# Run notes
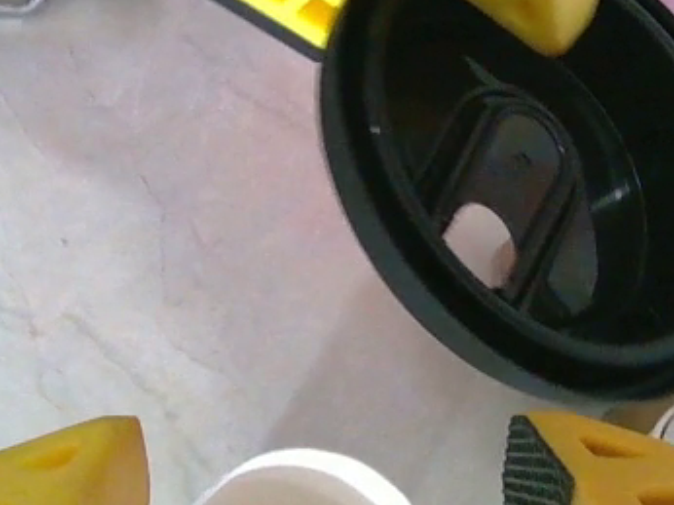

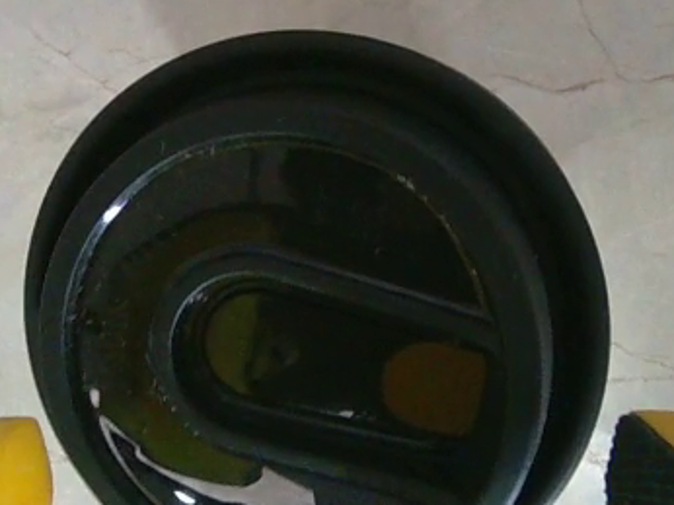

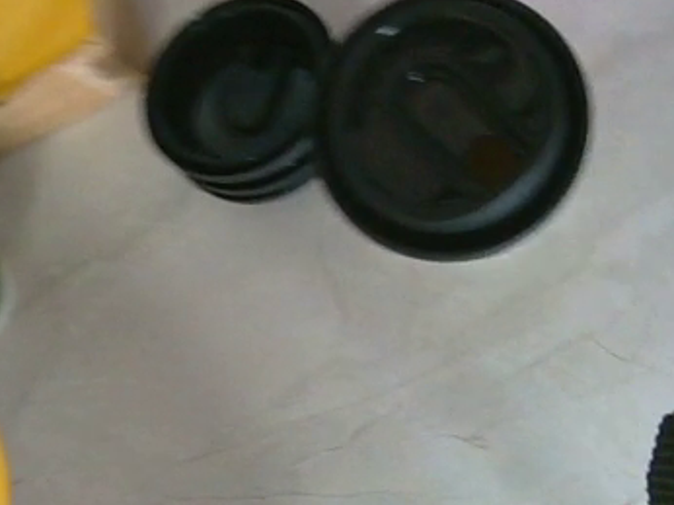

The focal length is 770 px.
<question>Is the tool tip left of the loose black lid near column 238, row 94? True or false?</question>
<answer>false</answer>
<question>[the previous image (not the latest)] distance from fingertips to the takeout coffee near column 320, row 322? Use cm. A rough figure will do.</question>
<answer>Looks like 2 cm.</answer>
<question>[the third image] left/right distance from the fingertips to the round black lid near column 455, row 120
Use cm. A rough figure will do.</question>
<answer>Looks like 4 cm right.</answer>
